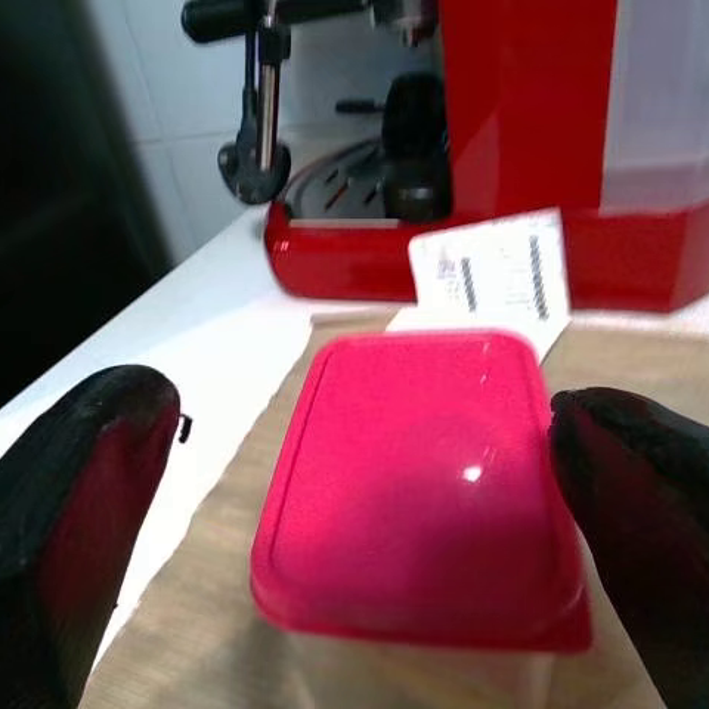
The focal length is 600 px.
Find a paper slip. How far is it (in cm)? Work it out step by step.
Pixel: (492, 268)
Edges: (410, 257), (568, 289)
Size in pixels = sqrt((568 - 410)**2 + (289 - 257)**2) = 161 px
Actual size ~ 7.5 cm
Distance = focal length * actual size / size in pixels = 600 * 7.5 / 161 = 28.0 cm
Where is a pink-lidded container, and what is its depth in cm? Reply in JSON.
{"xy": [426, 480], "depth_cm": 12.5}
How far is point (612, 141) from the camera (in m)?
0.242
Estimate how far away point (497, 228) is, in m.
0.275
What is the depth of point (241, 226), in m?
0.468
